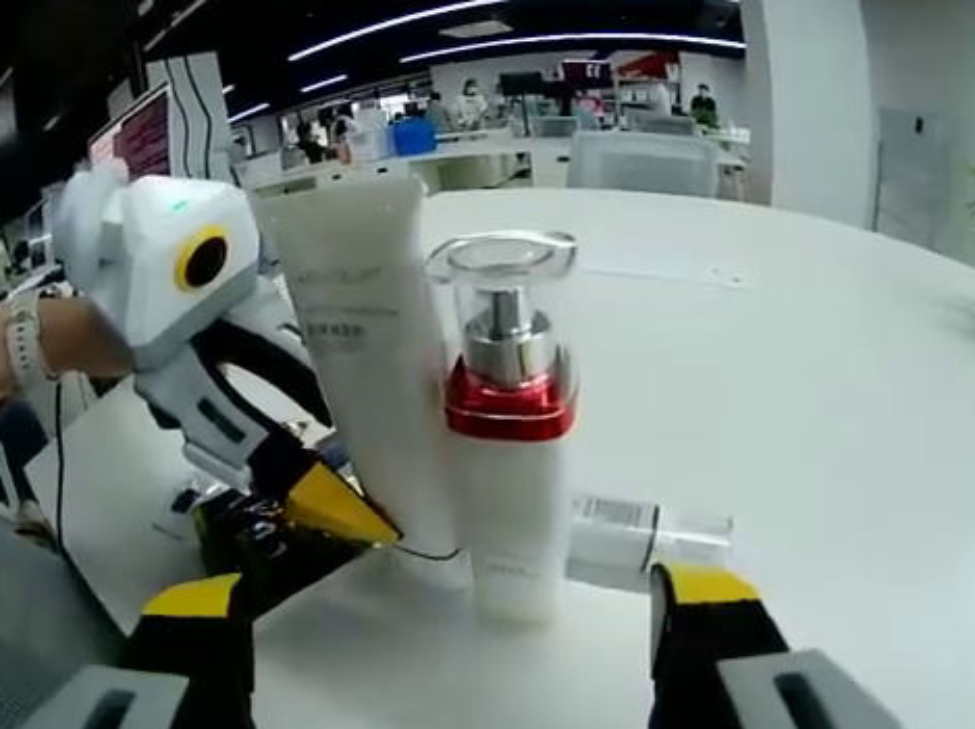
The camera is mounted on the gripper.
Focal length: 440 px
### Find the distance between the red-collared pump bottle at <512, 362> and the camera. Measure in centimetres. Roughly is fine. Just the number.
11

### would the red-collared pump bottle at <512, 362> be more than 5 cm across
No

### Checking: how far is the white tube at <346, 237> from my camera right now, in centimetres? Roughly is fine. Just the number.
12

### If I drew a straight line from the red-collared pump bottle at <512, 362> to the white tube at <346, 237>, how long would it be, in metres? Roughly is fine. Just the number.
0.06

